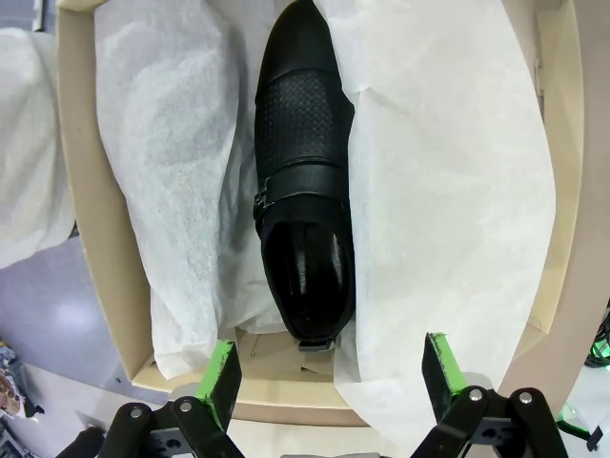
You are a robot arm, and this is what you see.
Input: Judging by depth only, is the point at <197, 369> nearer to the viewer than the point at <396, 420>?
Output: no
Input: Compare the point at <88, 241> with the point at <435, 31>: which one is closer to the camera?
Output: the point at <435, 31>
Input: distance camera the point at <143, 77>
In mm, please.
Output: 218 millimeters
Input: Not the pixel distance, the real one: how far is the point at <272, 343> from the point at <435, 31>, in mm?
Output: 296 millimeters
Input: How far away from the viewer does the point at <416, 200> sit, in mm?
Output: 196 millimeters
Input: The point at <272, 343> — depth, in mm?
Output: 327 millimeters
